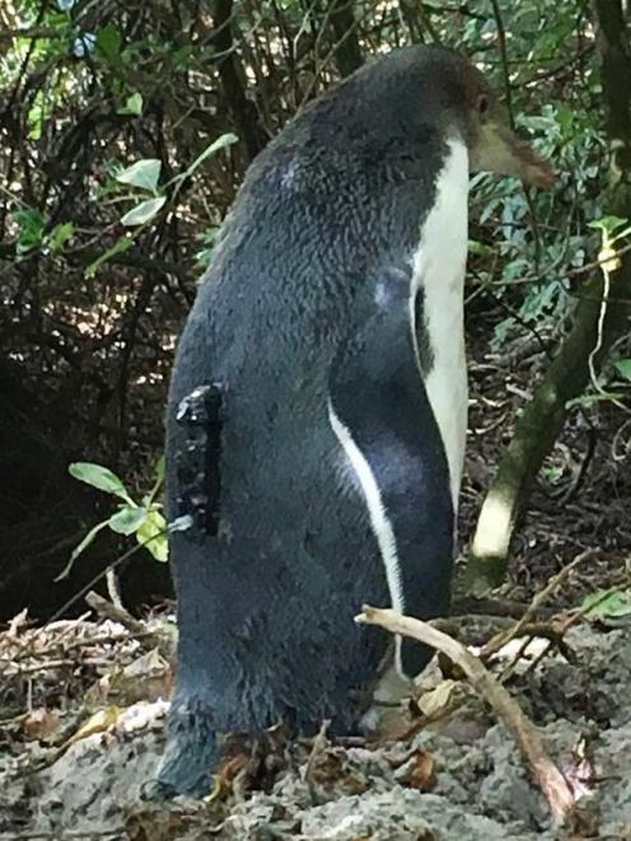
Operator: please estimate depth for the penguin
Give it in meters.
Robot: 1.9 metres
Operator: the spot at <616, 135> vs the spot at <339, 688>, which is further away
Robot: The spot at <616, 135>
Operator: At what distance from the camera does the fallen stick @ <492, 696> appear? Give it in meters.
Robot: 1.7 metres
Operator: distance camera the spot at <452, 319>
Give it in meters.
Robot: 2.0 metres
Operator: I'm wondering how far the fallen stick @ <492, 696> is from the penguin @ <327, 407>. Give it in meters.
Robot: 0.3 metres
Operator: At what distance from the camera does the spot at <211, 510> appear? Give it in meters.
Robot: 1.9 metres
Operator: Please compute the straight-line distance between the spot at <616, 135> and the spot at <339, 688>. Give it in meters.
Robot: 1.0 metres
